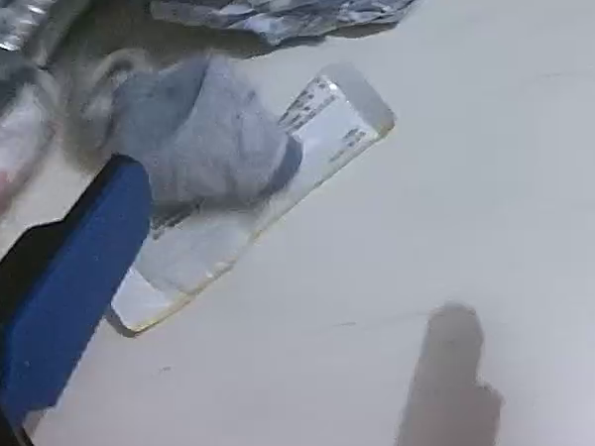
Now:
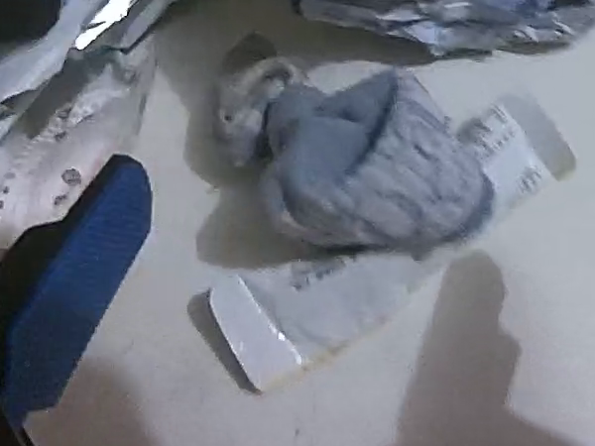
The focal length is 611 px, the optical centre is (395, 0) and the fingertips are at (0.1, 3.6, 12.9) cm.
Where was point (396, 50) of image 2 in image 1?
[239, 42]
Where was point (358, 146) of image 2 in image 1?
[175, 117]
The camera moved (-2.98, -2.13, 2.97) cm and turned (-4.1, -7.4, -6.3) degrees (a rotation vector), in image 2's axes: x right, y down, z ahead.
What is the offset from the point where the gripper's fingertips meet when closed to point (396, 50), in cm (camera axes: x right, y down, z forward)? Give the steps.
Match in image 1: (239, 42)
Lens distortion: small
Corrected for the turn = (239, 42) rotated by (4.1, 7.4, 6.3) degrees = (320, -15)
Shift in x = 320 − 396 = -76 px
Pixels from centre = 320 − 395 = -75 px
Depth = (focal length × move right − pixels from centre × move ahead) ÷ shift = (611 × (-2.98) − (-75) × 2.97) ÷ (-76) = (-1820.78 − (-222.75)) ÷ (-76) = -1598.03 ÷ (-76) = 21.0 cm
Right of the camera = (x − centre x) × depth ÷ focal length = (396 − 395) × 21.0 ÷ 611 = 0.0 cm
Down from the camera = (y − centre y) × depth ÷ focal length = (50 − 0) × 21.0 ÷ 611 = 1.7 cm
From the fingertips = (right, down, depth) − fingertips = (0.0, 1.7, 21.0) − (0.1, 3.6, 12.9) = (-0.1, -1.9, 8.1) cm
Between the fingers? no
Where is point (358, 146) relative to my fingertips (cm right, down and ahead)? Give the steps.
Match in image 1: (175, 117)
Lens distortion: noticeable, but triangulation still works here
Corrected for the turn = (175, 117) rotated by (4.1, 7.4, 6.3) degrees = (254, 49)
Shift in x = 254 − 358 = -104 px
Pixels from centre = 254 − 395 = -141 px
Depth = (focal length × move right − pixels from centre × move ahead) ÷ shift = (611 × (-2.98) − (-141) × 2.97) ÷ (-104) = (-1820.78 − (-418.77)) ÷ (-104) = -1402.01 ÷ (-104) = 13.5 cm
Right of the camera = (x − centre x) × depth ÷ focal length = (358 − 395) × 13.5 ÷ 611 = -0.8 cm
Down from the camera = (y − centre y) × depth ÷ focal length = (146 − 0) × 13.5 ÷ 611 = 3.2 cm
From the fingertips = (right, down, depth) − fingertips = (-0.8, 3.2, 13.5) − (0.1, 3.6, 12.9) = (-0.9, -0.4, 0.6) cm
Between the fingers? maybe
